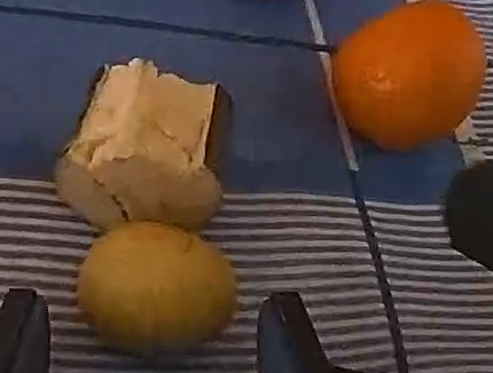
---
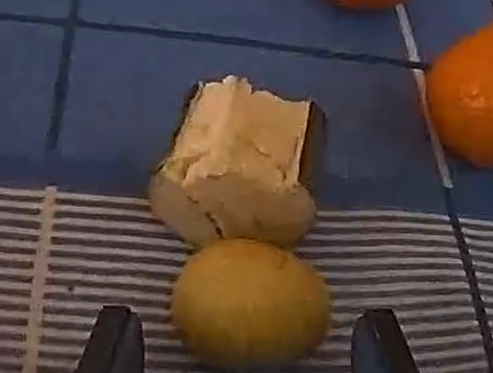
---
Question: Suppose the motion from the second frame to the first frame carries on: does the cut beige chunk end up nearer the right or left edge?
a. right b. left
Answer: b

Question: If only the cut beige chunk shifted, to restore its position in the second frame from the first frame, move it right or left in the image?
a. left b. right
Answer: b

